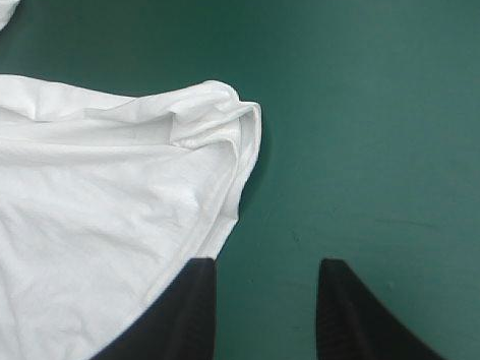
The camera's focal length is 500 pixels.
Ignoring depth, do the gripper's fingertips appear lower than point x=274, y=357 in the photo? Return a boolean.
False
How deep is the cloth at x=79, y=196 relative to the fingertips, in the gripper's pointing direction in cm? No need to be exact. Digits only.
29
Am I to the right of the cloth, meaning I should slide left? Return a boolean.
True
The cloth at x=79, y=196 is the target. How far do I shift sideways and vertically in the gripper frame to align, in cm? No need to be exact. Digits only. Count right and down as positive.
-16, 11
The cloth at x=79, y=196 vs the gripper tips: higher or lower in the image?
Higher
